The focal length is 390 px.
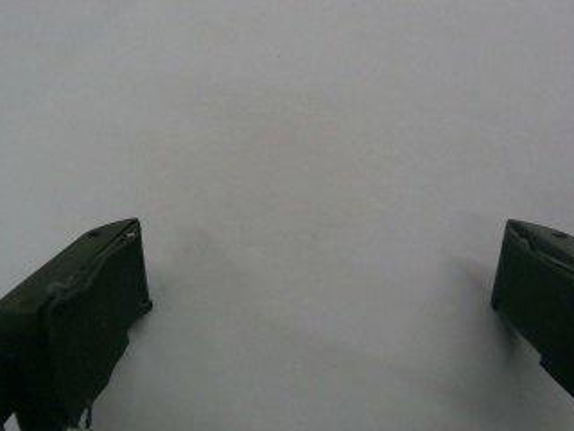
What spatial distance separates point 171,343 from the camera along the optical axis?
0.10 meters

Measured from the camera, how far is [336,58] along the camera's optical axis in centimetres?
14.2

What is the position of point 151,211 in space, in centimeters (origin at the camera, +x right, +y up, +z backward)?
(-3.9, 0.1, -11.3)

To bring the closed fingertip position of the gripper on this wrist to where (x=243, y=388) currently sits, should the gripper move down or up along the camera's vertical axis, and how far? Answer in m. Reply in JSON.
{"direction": "down", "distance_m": 0.035}

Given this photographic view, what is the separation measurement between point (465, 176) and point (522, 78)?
2.05 inches

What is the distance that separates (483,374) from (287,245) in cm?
5.8

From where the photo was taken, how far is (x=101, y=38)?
146 mm

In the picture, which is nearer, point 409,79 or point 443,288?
point 443,288

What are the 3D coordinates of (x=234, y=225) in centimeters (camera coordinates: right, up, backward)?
(-1.5, -0.3, -11.1)

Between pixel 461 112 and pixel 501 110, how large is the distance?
1.4 cm

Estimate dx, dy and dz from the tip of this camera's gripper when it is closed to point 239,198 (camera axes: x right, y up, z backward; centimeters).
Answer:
(-2.3, 1.1, -0.3)

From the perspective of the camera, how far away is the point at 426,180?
118mm

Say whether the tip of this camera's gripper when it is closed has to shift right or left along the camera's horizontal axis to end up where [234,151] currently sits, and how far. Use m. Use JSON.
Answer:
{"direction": "left", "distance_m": 0.025}

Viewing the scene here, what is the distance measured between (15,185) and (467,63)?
157 millimetres

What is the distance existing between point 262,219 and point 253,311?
1.03 inches

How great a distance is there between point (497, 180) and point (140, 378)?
11.4cm

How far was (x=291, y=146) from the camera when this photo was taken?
0.12m

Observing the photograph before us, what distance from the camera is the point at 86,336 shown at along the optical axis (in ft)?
0.21

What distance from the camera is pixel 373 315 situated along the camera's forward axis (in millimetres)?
100

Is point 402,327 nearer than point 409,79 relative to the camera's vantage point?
Yes

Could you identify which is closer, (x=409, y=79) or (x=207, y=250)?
(x=207, y=250)

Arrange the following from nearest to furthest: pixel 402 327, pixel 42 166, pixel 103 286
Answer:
pixel 103 286 < pixel 402 327 < pixel 42 166

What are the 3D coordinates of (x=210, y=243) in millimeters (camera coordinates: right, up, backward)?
(-21, -8, -109)

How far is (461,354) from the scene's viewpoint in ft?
0.32

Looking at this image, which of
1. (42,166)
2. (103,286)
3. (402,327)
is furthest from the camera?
(42,166)

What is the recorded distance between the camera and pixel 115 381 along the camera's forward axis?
0.306ft

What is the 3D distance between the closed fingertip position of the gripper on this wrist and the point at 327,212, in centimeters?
0.8
